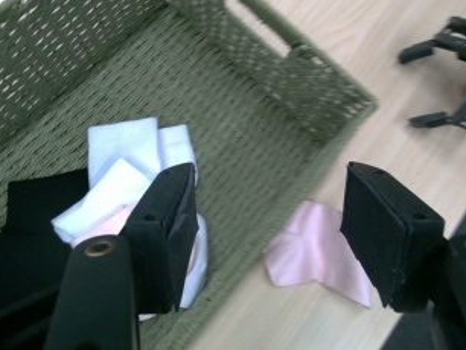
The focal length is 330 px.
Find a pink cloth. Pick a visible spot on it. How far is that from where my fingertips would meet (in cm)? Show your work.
Where the fingertips would meet: pixel (267, 189), depth ≈ 11.4 cm
Pink cloth: pixel (309, 254), depth ≈ 35.1 cm
Forward = object depth - fingertip depth = 35.1 - 11.4 = 23.7 cm
Right of the fingertips ≈ 6.5 cm
Down from the fingertips ≈ 8.5 cm
Straight-line distance = √(forward² + right² + down²) = √(23.7² + 6.5² + 8.5²) = 26.0 cm
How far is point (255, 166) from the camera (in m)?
0.357
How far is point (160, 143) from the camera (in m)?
0.334
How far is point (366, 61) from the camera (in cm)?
41.3
